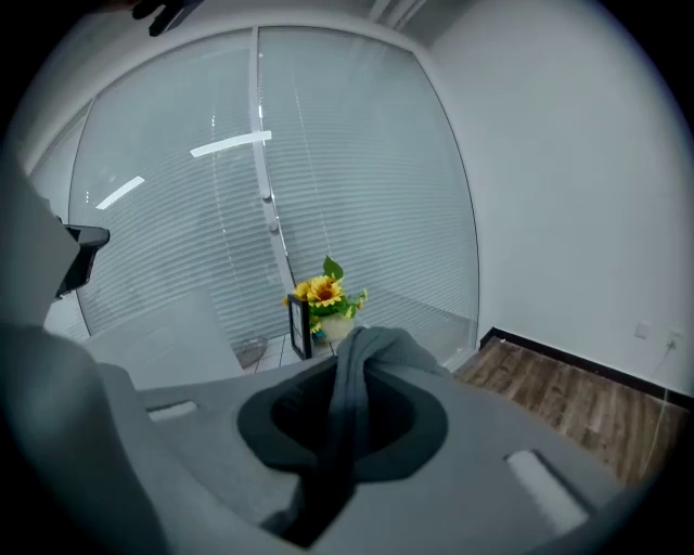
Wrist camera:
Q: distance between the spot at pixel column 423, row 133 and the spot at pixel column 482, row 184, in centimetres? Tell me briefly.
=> Around 50.5cm.
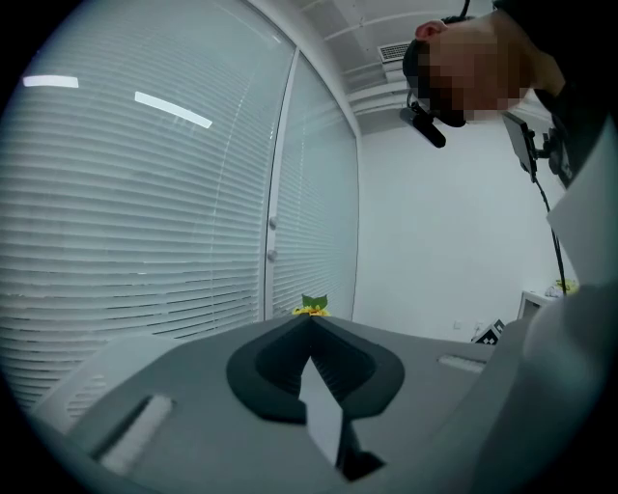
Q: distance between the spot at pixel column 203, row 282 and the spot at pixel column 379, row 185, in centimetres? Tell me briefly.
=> Around 175.2cm.
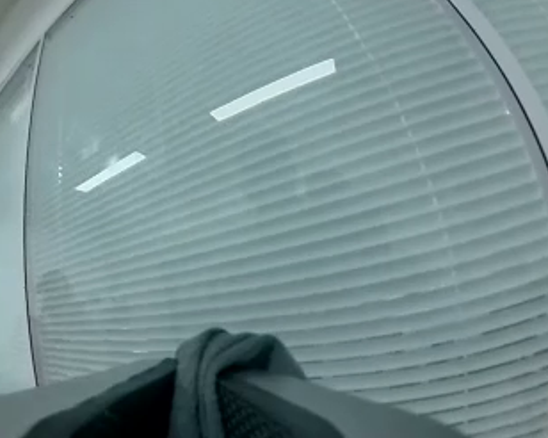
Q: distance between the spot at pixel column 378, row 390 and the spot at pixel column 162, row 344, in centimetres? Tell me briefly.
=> Around 33.8cm.
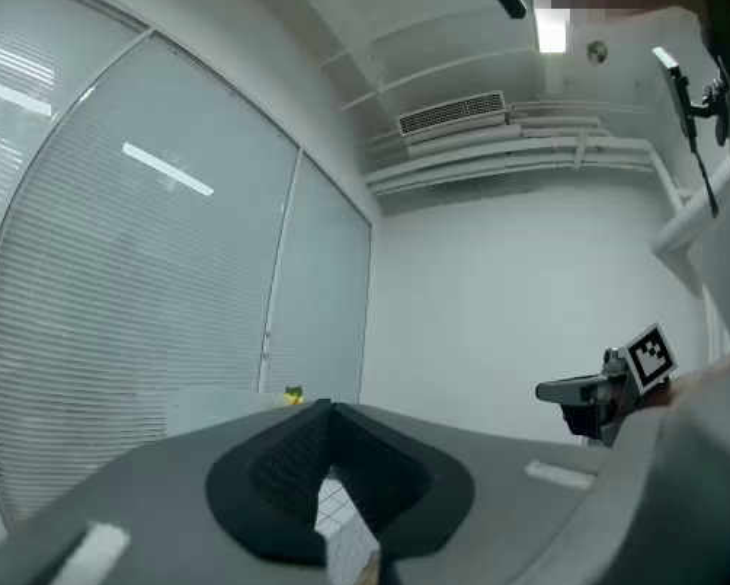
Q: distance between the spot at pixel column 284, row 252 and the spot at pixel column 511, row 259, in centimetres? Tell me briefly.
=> Around 203.1cm.
